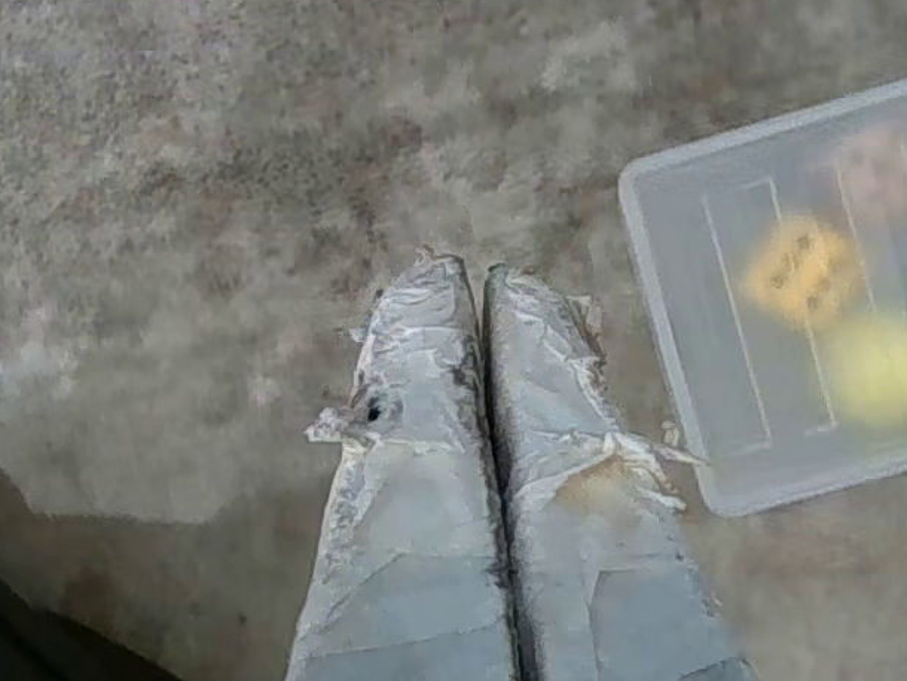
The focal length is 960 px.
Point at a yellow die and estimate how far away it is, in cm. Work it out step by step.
Location: (802, 271)
Edge pixels: (777, 315), (834, 230)
Apparent size = sqrt((834 - 777)**2 + (315 - 230)**2) = 102 px
Real size ~ 5.2 cm
Depth = focal length * real size / apparent size = 960 * 5.2 / 102 = 48.9 cm
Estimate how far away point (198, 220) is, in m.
0.56
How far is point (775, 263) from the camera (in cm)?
49.6
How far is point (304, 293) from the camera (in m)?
0.57
